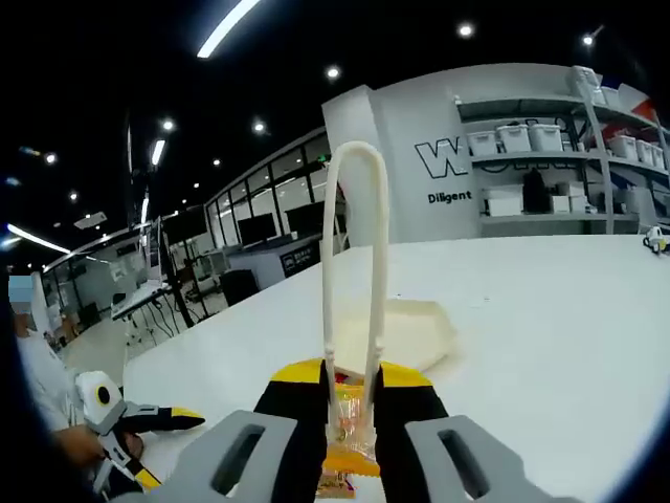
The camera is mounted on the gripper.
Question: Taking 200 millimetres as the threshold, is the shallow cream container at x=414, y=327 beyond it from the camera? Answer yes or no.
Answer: Yes.

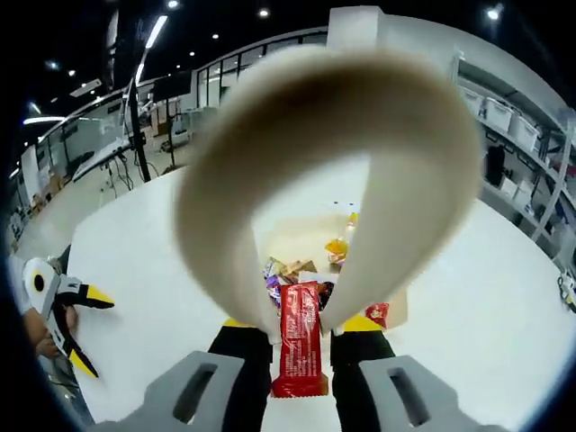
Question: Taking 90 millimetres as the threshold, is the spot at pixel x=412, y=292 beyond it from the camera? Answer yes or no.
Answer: Yes.

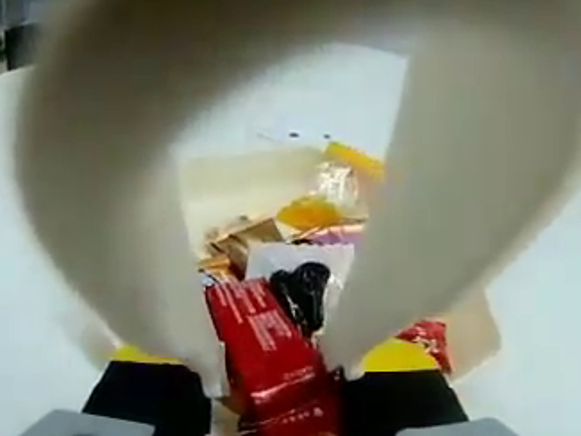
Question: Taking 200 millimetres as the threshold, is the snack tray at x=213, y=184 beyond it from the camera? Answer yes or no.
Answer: Yes.

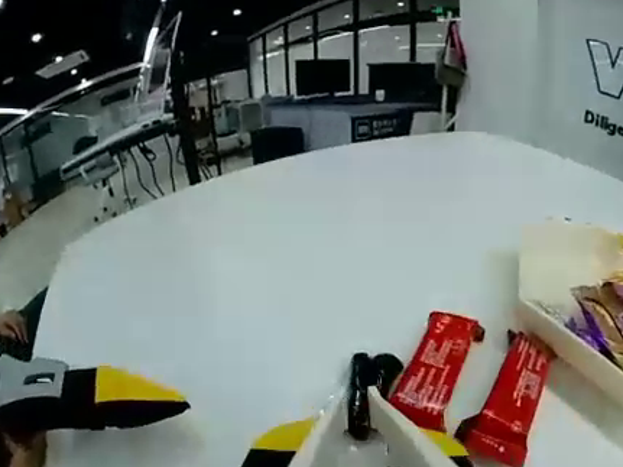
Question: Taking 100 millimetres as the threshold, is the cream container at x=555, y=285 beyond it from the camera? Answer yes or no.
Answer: Yes.

